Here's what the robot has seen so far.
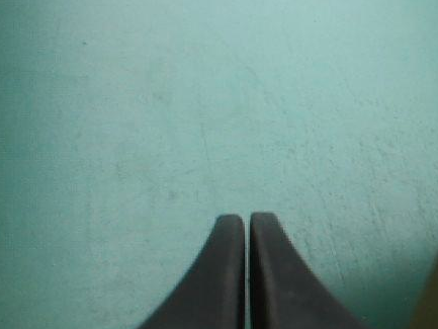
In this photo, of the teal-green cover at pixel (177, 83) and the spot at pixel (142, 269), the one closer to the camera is the spot at pixel (142, 269).
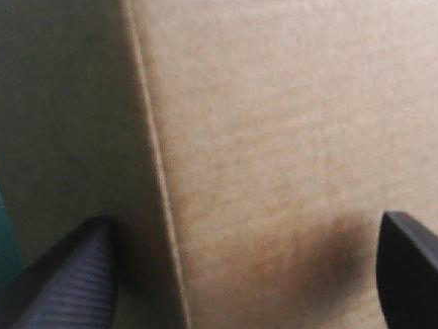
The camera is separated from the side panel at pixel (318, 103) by 117mm.
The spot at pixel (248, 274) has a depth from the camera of 115mm.
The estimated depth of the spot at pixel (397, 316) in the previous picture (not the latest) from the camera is 382mm.
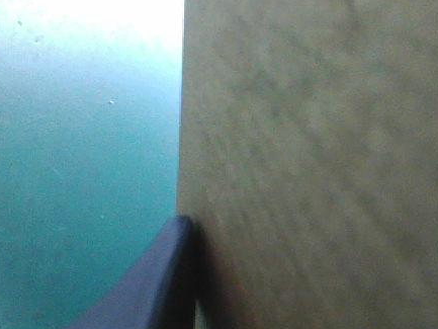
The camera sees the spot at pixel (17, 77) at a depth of 235mm.
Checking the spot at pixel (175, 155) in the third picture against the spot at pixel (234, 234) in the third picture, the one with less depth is the spot at pixel (234, 234) in the third picture.
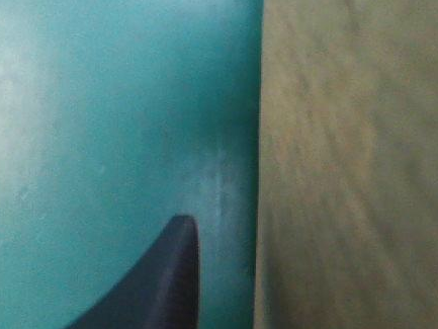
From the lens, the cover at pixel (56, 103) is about 183mm away.
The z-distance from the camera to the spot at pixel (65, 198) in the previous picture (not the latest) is 248mm.
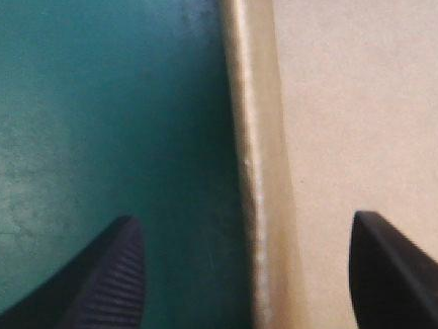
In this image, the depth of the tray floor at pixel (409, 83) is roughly 204mm.
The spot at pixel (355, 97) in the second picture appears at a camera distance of 122mm.
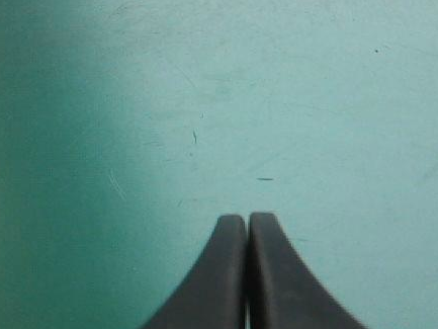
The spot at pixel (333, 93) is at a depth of 325mm.
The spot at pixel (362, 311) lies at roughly 266mm from the camera.
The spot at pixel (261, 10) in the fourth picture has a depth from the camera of 174mm.
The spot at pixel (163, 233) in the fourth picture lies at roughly 107mm from the camera.
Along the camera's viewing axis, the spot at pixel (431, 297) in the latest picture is 268mm out.
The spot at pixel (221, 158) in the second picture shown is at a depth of 106mm.
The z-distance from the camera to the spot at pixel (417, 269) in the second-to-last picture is 90mm.
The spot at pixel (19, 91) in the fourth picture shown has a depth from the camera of 181mm.
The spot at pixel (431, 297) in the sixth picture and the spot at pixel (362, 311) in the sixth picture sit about 38mm from each other.
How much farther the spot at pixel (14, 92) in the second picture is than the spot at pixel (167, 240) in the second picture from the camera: 39mm.
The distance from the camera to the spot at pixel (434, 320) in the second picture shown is 91mm.
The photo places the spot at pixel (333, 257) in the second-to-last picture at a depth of 221mm.
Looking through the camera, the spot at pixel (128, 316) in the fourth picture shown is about 78mm away.
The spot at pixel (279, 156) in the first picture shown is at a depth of 418mm.
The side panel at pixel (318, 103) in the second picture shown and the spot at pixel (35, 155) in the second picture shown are 82mm apart.
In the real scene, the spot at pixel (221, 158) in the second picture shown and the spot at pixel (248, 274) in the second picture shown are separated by 28mm, point to point.
